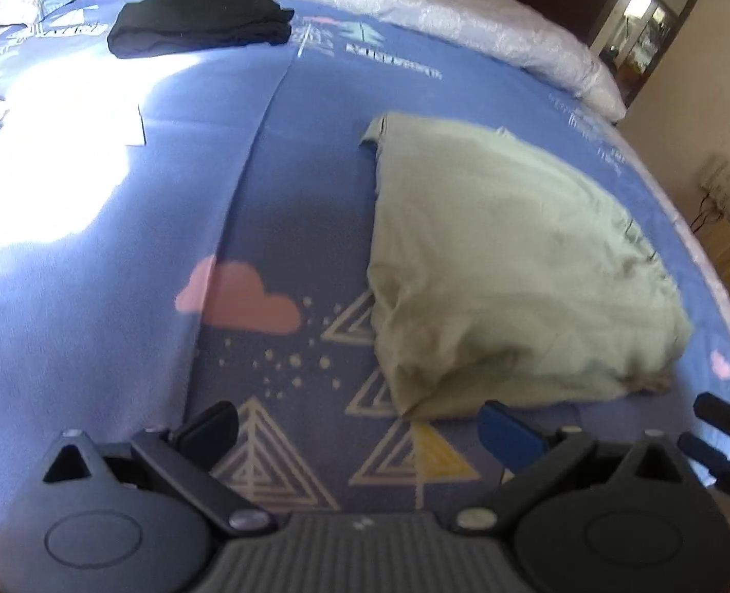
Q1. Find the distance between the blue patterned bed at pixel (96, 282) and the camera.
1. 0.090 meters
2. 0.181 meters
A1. 2.

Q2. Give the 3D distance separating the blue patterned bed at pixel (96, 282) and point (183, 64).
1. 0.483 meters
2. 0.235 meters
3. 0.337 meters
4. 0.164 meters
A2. 3.

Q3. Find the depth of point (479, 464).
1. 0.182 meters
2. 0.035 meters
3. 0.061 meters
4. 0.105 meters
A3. 1.

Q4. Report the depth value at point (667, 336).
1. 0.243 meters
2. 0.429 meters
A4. 1.

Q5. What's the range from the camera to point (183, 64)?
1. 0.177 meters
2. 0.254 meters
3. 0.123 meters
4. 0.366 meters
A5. 4.

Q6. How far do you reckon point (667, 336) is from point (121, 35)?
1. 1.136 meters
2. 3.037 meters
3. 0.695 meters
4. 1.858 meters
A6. 3.

